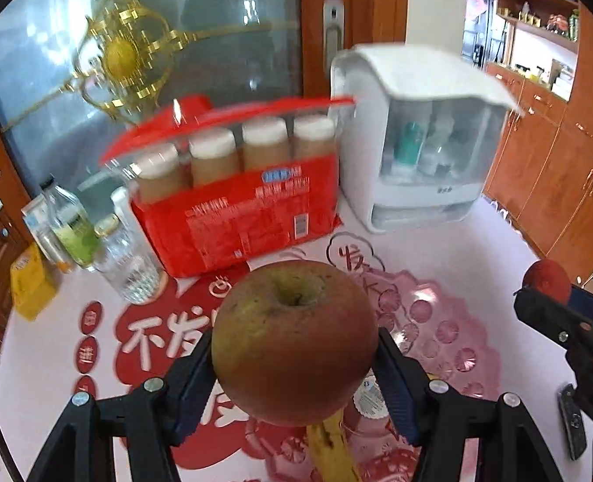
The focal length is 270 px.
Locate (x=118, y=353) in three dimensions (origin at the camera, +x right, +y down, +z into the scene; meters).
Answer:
(-0.255, 0.156, 0.299)

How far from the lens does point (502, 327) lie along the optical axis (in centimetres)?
31.1

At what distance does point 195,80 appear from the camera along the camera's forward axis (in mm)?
372

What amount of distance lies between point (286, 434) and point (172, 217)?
27.2 centimetres

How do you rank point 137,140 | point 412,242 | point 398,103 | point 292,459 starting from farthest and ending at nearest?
point 412,242
point 398,103
point 137,140
point 292,459

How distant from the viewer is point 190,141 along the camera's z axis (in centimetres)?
28.2

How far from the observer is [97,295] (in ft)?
1.212

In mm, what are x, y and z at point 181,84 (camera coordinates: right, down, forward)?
(-190, -266, 367)

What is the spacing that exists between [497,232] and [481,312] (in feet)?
0.737

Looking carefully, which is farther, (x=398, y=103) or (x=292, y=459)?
(x=398, y=103)

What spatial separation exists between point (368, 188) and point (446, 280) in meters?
0.191

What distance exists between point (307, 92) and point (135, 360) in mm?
504

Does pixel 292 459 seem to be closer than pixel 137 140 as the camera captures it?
Yes

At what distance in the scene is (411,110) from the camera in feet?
0.981

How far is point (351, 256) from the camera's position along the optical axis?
0.418 metres

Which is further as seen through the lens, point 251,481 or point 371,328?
point 251,481

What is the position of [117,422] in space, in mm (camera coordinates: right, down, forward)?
(-54, 53, 53)

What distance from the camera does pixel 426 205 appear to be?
39.0 centimetres

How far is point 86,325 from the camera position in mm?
326

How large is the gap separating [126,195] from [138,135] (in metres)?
0.077

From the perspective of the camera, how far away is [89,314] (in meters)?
0.340

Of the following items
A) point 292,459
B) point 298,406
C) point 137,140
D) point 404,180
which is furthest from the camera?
point 404,180

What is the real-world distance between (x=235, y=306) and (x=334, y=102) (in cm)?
32.1
